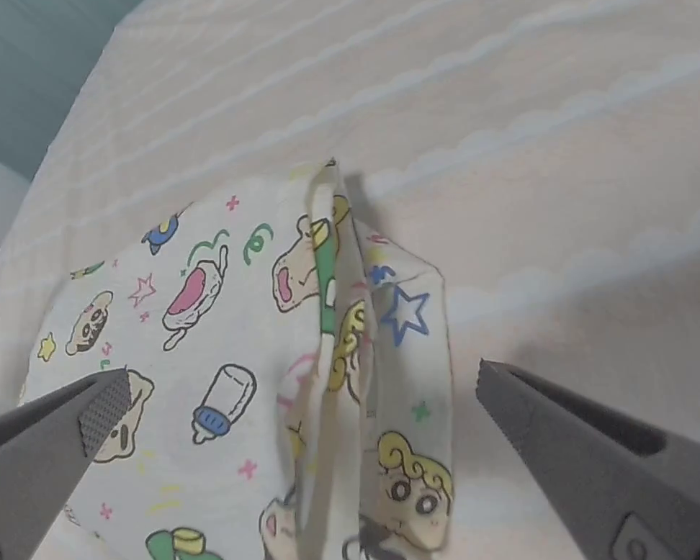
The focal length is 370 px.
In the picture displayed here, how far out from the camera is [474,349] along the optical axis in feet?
0.507

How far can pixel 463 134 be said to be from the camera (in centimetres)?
18.9

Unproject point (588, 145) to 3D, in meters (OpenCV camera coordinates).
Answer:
(0.115, -0.057, 0.155)

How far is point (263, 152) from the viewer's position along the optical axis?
26.1 cm

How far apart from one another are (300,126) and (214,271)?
5.39 inches

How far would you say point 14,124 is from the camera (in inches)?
51.29

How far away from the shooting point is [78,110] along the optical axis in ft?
2.126

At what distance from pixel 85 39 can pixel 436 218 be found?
1.705m

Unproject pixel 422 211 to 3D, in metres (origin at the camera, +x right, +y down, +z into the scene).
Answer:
(0.037, -0.033, 0.186)

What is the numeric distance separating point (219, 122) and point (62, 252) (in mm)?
267

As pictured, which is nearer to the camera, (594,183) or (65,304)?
(594,183)

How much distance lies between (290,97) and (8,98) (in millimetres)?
1934

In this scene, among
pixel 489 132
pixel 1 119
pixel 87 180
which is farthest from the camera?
pixel 1 119

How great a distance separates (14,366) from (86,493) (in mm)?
322

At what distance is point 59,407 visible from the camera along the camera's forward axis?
0.063 m

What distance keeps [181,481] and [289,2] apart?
0.451 m

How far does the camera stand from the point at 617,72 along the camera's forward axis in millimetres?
156

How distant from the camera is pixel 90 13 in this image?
978mm

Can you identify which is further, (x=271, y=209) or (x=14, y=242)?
(x=14, y=242)

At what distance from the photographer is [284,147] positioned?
9.96 inches

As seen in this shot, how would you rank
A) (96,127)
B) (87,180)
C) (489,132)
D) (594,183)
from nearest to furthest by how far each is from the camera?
(594,183) < (489,132) < (87,180) < (96,127)

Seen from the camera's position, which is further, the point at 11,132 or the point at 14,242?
the point at 11,132

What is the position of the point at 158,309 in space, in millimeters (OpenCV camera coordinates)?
(-101, 19, 186)
